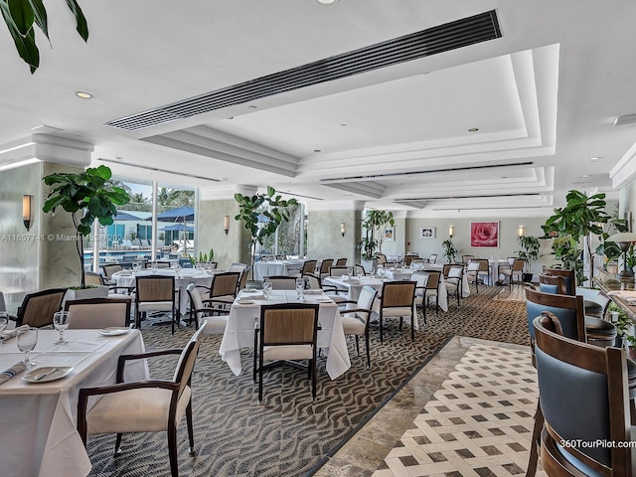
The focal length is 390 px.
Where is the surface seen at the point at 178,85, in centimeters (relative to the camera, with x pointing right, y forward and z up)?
(-129, 355, 140)

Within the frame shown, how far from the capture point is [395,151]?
283 inches

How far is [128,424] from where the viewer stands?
6.97 feet

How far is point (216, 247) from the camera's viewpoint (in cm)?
1052

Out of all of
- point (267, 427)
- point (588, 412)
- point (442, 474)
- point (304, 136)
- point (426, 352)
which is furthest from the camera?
point (304, 136)

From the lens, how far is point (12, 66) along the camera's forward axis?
124 inches

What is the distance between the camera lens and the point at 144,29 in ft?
8.60

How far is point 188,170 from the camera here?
7.98 m

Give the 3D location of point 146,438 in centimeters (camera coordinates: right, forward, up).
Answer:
(-121, 273, -142)

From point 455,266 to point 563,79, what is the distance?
22.0 feet

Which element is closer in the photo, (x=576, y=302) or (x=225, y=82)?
(x=576, y=302)

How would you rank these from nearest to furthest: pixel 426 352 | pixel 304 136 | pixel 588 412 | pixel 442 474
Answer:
1. pixel 588 412
2. pixel 442 474
3. pixel 426 352
4. pixel 304 136

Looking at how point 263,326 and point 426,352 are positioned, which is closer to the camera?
point 263,326

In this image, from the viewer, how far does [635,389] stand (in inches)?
82.4

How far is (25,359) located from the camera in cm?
218

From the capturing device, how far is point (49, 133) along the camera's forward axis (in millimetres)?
5113

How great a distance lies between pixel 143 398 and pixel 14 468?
24.3 inches

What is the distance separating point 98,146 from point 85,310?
3566mm

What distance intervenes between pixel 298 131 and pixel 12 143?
4162 mm

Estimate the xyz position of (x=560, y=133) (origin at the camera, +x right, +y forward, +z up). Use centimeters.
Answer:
(294, 466, 127)

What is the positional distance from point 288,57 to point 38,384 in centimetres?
263

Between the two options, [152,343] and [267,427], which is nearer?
[267,427]

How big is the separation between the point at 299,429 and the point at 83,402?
5.07 ft
